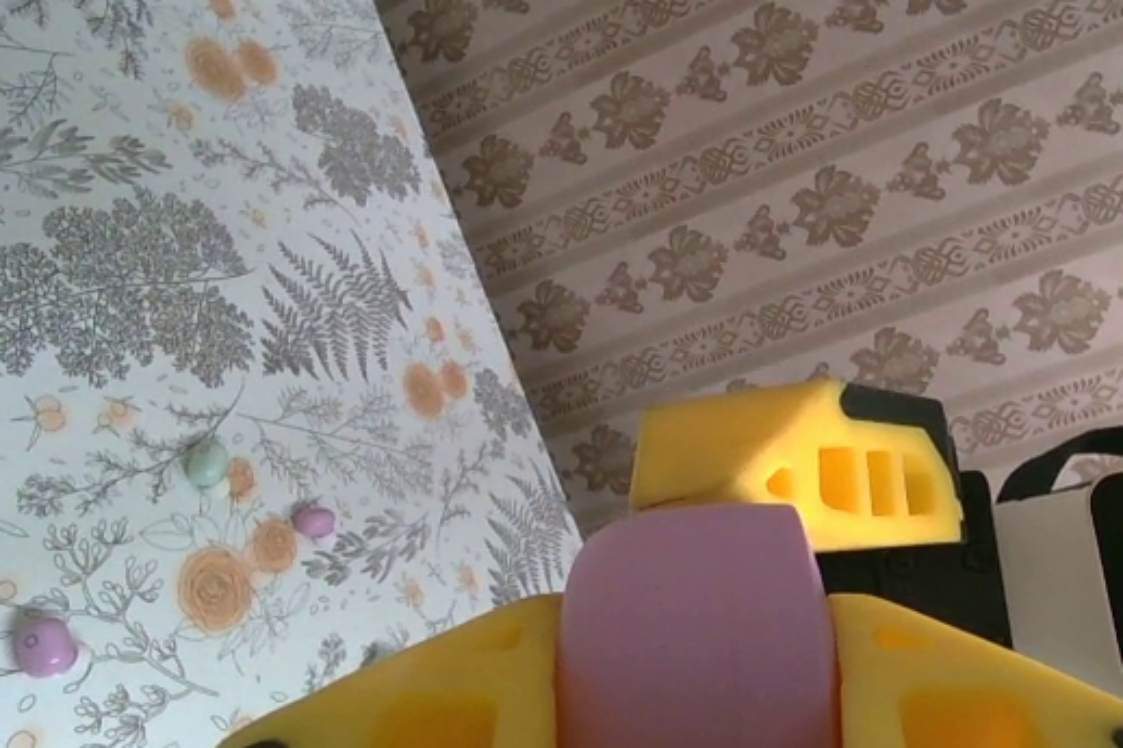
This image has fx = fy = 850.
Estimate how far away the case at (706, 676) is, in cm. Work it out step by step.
True size ≈ 2.5 cm
Endpoints: (558, 676), (837, 676)
Size in the image = 837 - 558 = 279 px
Distance from the camera = focal length × true size / size in the image = 850 × 2.5 / 279 = 7.6 cm
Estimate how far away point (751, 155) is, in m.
0.71
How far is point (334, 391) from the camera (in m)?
0.51
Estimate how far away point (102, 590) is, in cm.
34.3
